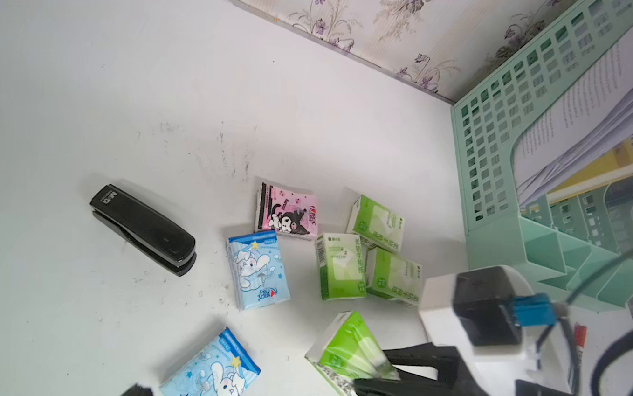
- Looking at this photo, what's the depth of the black stapler at pixel <144, 231>? Reply in plain English.
- Measured from the camera, the black stapler at pixel <144, 231> is 28.2 cm away.
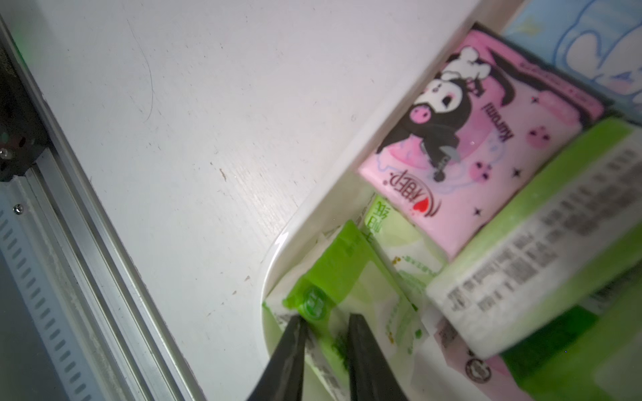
- Looking at this photo, what's the depth of the light blue pack at pixel <573, 44>? Reply in plain English.
- Measured from the camera, the light blue pack at pixel <573, 44> is 7.8 cm away.
